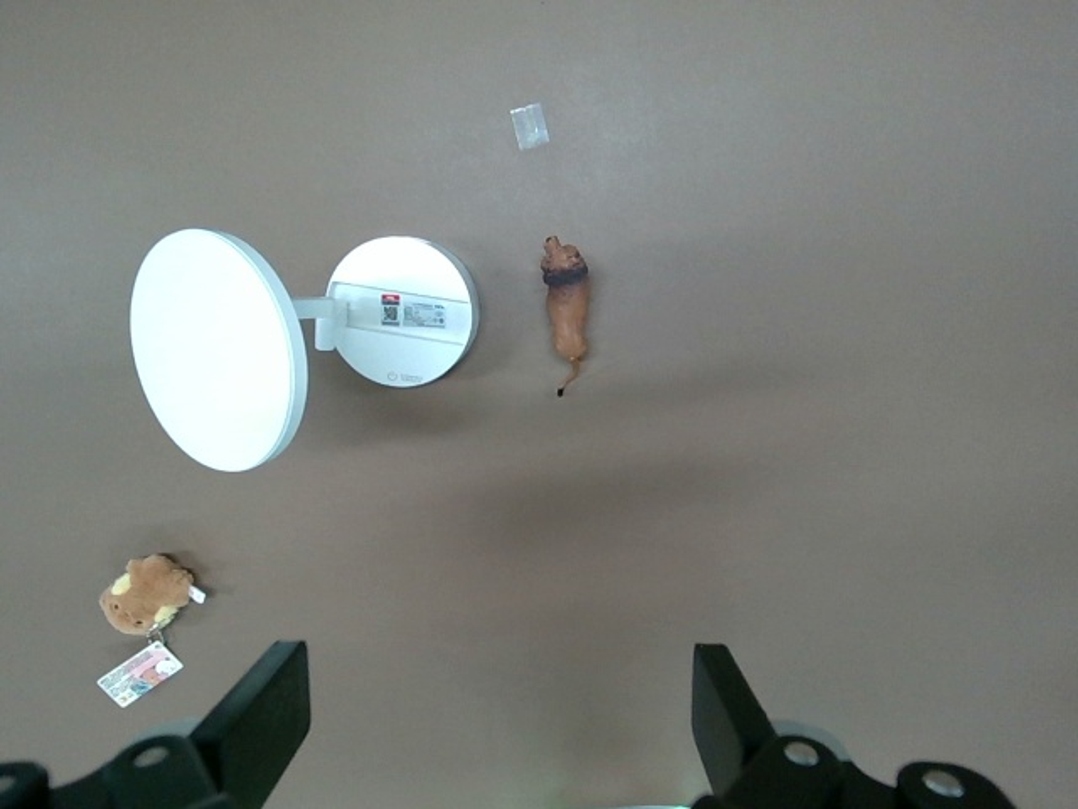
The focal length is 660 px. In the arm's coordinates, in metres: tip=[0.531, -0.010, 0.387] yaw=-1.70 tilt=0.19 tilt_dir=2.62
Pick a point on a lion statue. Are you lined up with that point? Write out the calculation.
Lion statue: at (568, 312)
Where the gripper would land: (566, 363)
Offset right in the image ≈ 0.004 m
Offset up in the image ≈ 0.047 m
Image right, in the arm's axes = (cos(yaw), sin(yaw)) = (cos(-1.70), sin(-1.70)) = (-0.129, -0.992)
Image up, in the arm's axes = (-sin(yaw), cos(yaw)) = (0.992, -0.129)
Move = offset right × image right + offset up × image up = 0.004 × (-0.129, -0.992) + 0.047 × (0.992, -0.129) = (0.046, -0.010) m
Goal = tip + move = (0.531, -0.010) + (0.046, -0.010) = (0.577, -0.020) m
Distance to move = √(0.046² + (-0.010)²) = 0.047 m
Lined up (within 0.02 m)? 0.047 ≥ 0.02, so no
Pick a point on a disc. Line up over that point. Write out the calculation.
Disc: at (219, 349)
Where the gripper would land: (566, 363)
Offset right in the image ≈ -0.156 m
Offset up in the image ≈ 0.053 m
Image right, in the arm's axes = (cos(yaw), sin(yaw)) = (cos(-1.70), sin(-1.70)) = (-0.129, -0.992)
Image up, in the arm's axes = (-sin(yaw), cos(yaw)) = (0.992, -0.129)
Move = offset right × image right + offset up × image up = -0.156 × (-0.129, -0.992) + 0.053 × (0.992, -0.129) = (0.073, 0.148) m
Goal = tip + move = (0.531, -0.010) + (0.073, 0.148) = (0.604, 0.138) m
Distance to move = √(0.073² + 0.148²) = 0.165 m
Lined up to begin with (within 0.02 m)? 0.165 ≥ 0.02, so no
